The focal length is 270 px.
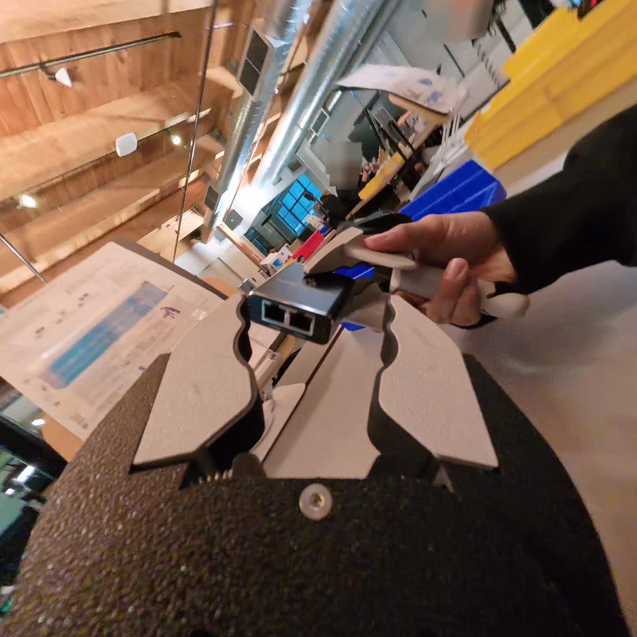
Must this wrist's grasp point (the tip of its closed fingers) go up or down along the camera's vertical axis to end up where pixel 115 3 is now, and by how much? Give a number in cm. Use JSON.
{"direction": "up", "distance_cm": 238.8}

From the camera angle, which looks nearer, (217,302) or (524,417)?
(524,417)

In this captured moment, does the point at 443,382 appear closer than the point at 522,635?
No

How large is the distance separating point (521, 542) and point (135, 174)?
17.779ft

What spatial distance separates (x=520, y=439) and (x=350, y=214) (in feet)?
12.063

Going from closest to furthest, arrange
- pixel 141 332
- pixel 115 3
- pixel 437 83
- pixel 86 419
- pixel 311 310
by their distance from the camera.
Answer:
pixel 311 310, pixel 86 419, pixel 141 332, pixel 437 83, pixel 115 3

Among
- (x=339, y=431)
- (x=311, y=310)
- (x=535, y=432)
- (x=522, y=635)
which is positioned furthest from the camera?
(x=339, y=431)

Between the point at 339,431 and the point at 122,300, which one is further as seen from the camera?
the point at 122,300

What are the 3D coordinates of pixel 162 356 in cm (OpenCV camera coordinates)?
(-5.1, 1.2, 8.7)

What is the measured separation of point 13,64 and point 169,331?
3.424 metres

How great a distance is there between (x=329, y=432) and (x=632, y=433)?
277 millimetres

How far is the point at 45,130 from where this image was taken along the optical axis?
264.4cm

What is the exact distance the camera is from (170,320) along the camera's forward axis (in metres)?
0.465

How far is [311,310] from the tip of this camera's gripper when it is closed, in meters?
0.007

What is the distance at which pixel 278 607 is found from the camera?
3.8 centimetres

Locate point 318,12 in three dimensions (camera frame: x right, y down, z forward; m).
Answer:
(-0.008, -5.174, 4.513)

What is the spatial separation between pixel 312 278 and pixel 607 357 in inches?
8.10

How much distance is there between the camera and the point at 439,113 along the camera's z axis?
2.998 ft

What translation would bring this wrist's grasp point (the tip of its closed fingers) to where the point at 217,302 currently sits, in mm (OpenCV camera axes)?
(-185, -18, 349)

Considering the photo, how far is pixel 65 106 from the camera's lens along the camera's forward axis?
8.723 ft

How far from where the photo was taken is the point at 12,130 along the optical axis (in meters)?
2.449

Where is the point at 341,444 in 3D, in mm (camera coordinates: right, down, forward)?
(27, 151, 322)

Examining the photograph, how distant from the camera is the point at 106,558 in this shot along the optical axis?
0.043m

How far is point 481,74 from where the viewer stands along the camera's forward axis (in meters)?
4.900

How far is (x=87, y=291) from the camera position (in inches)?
19.40

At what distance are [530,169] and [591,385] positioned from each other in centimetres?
46.2

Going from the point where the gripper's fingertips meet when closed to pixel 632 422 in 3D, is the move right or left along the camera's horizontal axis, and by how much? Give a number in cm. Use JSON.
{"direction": "right", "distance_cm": 17.5}
